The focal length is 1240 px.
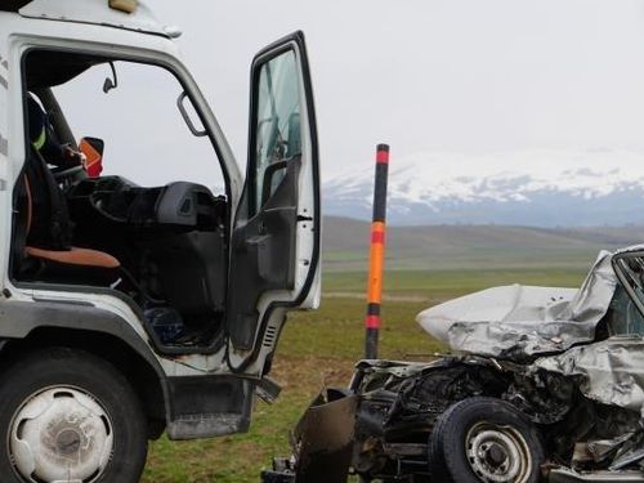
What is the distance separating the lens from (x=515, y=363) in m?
7.67

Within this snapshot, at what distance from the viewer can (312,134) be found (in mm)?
6676

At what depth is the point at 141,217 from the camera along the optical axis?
23.7 ft

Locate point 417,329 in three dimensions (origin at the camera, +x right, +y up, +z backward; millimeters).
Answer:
(2036, -1859, -26324)

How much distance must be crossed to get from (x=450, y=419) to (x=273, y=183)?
1.66 meters

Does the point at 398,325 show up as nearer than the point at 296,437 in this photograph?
No

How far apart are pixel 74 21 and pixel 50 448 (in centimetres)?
229

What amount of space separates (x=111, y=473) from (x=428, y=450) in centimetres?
179

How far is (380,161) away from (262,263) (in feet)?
7.70

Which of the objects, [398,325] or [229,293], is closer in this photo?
[229,293]

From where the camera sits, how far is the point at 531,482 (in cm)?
707

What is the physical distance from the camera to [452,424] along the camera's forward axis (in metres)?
6.98

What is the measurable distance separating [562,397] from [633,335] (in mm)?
609

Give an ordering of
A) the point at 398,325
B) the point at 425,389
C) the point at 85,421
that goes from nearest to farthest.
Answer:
the point at 85,421, the point at 425,389, the point at 398,325

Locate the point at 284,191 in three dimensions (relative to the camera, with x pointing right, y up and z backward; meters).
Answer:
(-0.21, 0.28, -6.83)

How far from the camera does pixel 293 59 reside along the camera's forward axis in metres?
6.90

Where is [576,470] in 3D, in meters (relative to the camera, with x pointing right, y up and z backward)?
(1.45, -1.30, -7.08)

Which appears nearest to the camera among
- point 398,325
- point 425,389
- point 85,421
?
point 85,421

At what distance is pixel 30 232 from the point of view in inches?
265

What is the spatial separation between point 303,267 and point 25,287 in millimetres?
1465

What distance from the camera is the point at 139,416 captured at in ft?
22.0

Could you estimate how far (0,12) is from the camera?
650 centimetres

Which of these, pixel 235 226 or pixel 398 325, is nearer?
pixel 235 226
